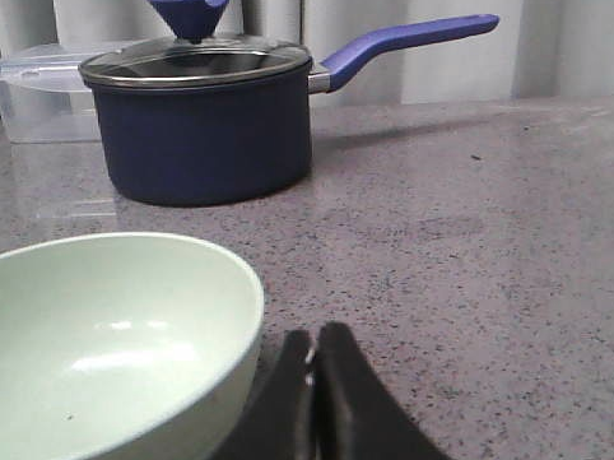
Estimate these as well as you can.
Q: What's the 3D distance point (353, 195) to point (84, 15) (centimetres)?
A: 41.6 cm
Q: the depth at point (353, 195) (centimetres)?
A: 43.8 cm
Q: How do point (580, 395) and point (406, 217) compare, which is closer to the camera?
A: point (580, 395)
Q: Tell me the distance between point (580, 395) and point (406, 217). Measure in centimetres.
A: 17.8 cm
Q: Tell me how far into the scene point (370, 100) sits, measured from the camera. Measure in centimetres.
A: 68.5 cm
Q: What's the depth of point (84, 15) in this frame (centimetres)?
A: 67.4 cm
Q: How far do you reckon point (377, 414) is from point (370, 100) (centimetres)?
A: 62.7 cm
